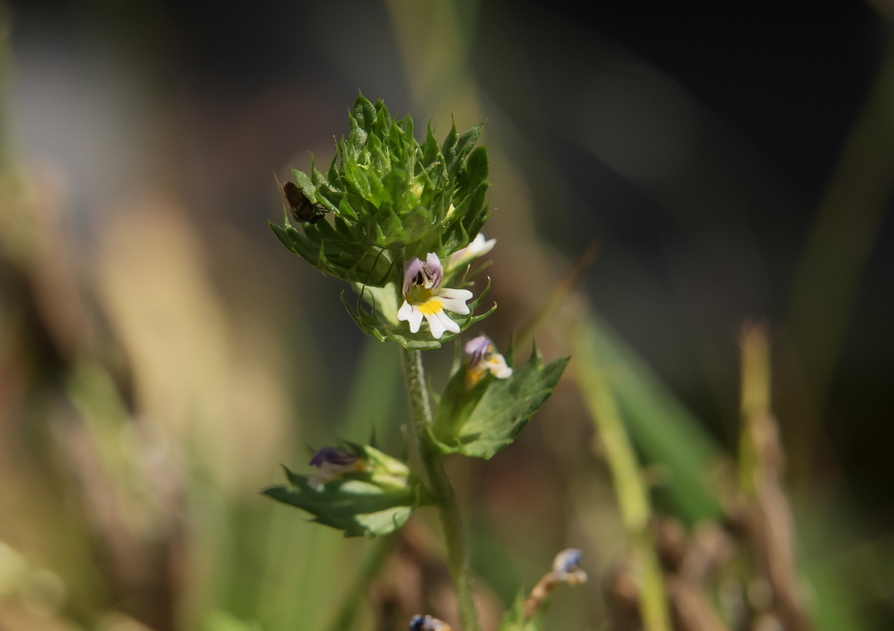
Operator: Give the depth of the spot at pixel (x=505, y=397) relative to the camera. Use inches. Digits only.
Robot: 3.1
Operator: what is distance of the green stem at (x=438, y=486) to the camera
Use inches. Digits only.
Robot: 3.0
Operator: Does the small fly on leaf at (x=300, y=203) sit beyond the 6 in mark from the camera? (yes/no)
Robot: No.
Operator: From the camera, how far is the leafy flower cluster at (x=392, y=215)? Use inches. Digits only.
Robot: 2.7
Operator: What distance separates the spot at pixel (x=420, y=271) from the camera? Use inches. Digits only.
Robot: 2.9
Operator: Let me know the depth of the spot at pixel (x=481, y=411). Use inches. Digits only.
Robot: 3.1
